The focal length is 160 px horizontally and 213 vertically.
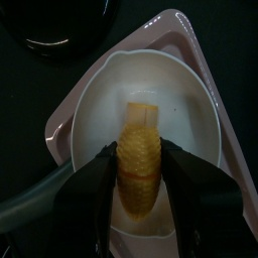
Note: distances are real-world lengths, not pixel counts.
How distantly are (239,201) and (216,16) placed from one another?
0.466 feet

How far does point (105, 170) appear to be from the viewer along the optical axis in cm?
9.4

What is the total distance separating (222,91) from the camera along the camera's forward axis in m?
0.165

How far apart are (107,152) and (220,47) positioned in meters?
0.138

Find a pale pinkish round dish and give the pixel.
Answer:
[96,96]

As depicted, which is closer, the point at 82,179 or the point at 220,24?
the point at 82,179

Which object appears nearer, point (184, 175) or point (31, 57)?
point (184, 175)

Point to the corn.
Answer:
[139, 171]

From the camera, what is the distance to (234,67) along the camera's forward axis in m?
0.161

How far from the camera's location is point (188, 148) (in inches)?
6.18

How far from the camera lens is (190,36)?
0.483 ft

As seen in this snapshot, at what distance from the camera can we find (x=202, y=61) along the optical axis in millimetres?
150

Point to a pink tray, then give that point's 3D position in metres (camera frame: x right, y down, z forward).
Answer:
(171, 25), at (0.039, -0.072, 0.147)

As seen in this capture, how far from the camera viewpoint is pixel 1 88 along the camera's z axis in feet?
0.576

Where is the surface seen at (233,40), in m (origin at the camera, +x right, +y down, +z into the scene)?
(0.105, -0.066, 0.158)

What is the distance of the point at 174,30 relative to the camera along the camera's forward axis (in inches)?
5.80

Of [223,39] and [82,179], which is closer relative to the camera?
[82,179]

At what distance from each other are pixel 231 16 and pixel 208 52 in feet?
0.107

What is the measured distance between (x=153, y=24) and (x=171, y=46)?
0.081 ft

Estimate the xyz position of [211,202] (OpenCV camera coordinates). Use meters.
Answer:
(0.037, 0.025, 0.071)
